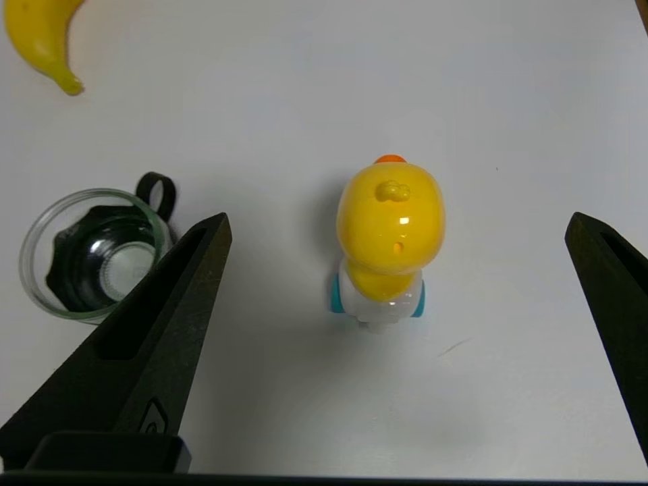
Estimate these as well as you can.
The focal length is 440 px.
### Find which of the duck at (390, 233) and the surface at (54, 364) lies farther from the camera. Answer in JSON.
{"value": "surface at (54, 364)"}

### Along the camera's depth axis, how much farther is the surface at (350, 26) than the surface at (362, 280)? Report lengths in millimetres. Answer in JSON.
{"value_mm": 147}

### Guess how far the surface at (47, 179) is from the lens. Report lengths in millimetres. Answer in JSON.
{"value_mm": 314}

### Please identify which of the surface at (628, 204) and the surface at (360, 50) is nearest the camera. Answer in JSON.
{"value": "surface at (628, 204)"}

